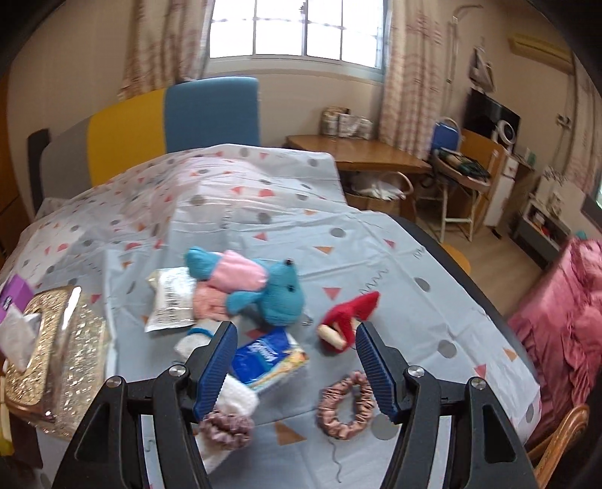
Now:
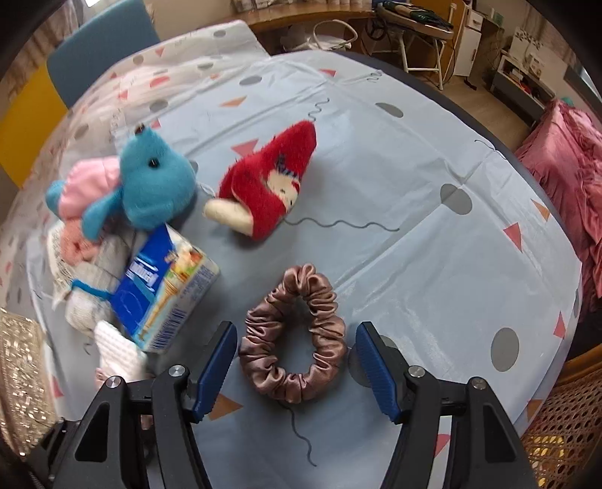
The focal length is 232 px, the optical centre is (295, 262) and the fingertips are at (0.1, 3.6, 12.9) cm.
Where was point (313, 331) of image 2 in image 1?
[359, 403]
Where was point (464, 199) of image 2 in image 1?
[452, 349]
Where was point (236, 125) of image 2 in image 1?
[326, 271]
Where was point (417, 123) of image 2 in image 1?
[437, 296]
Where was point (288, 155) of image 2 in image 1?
[362, 310]
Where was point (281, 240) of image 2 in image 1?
[347, 356]
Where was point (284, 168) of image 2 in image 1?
[358, 317]
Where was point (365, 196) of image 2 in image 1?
[396, 341]
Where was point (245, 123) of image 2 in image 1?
[332, 271]
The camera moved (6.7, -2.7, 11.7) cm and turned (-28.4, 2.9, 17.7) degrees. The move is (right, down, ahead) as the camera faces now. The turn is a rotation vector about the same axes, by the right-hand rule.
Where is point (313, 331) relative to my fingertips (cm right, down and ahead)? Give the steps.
In image 1: (359, 403)
Lens distortion: too large to triangulate
Depth ≈ 11.6 cm
Right of the camera ≈ 0.9 cm
Down from the camera ≈ 3.6 cm
From the fingertips = (right, down, depth) − fingertips = (0.9, 3.6, 11.6) − (0.1, 3.6, 12.9) = (0.8, 0.0, -1.3) cm
If I closed now, would that point be between the fingertips? yes
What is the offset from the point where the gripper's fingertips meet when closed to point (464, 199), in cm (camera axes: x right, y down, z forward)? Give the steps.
In image 1: (452, 349)
Lens distortion: too large to triangulate
Depth ≈ 14.6 cm
Right of the camera ≈ 13.8 cm
Down from the camera ≈ -5.1 cm
From the fingertips = (right, down, depth) − fingertips = (13.8, -5.1, 14.6) − (0.1, 3.6, 12.9) = (13.7, -8.7, 1.7) cm
If I closed now, would that point be between the fingertips? no
